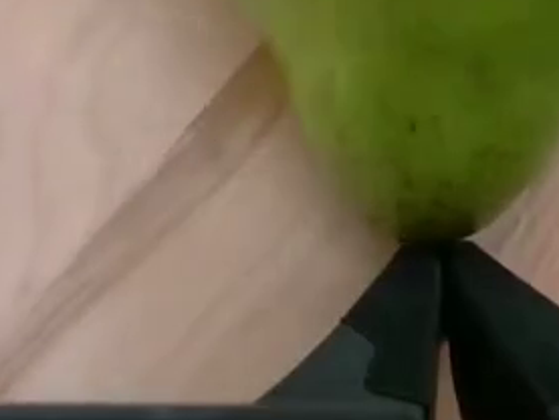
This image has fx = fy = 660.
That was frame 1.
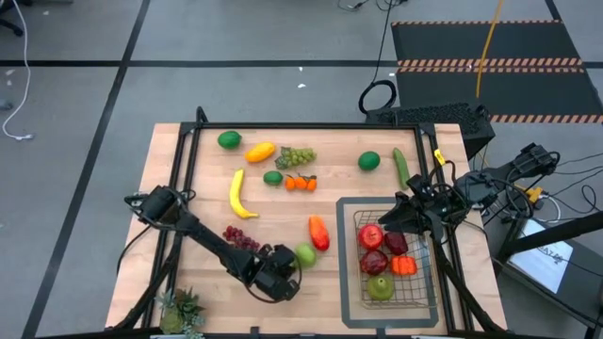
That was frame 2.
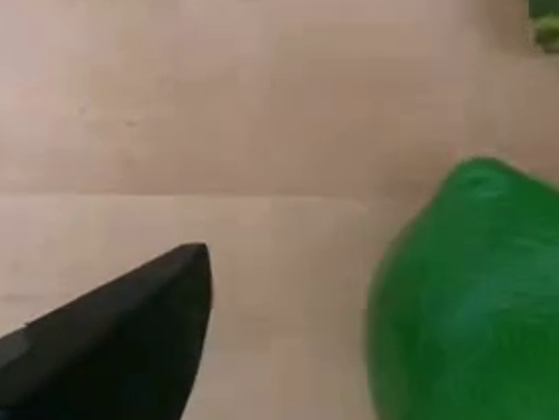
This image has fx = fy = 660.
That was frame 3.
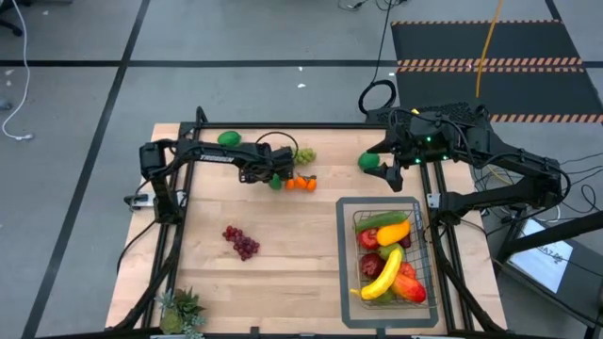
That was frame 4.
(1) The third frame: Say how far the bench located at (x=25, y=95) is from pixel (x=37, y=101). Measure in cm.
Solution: Around 0.2 centimetres, point to point.
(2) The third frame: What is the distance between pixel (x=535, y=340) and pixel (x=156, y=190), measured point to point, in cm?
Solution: I get 7.3 centimetres.
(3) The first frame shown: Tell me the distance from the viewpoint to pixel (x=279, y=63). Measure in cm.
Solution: I'd say 9.6 centimetres.
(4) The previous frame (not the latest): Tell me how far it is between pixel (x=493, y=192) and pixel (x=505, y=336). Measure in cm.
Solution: Roughly 2.1 centimetres in a straight line.
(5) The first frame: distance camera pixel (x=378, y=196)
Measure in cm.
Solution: Roughly 9.0 centimetres from the viewpoint.
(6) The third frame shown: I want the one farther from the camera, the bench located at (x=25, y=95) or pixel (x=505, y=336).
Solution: It's the bench located at (x=25, y=95).
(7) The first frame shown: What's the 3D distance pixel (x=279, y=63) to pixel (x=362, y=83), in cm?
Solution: It comes to 1.6 centimetres.
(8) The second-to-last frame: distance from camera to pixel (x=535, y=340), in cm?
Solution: It's about 8.2 centimetres away.
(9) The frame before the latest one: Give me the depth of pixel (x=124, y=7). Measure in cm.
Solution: Around 11.9 centimetres.
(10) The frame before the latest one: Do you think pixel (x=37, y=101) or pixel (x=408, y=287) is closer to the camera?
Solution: Should be pixel (x=408, y=287).
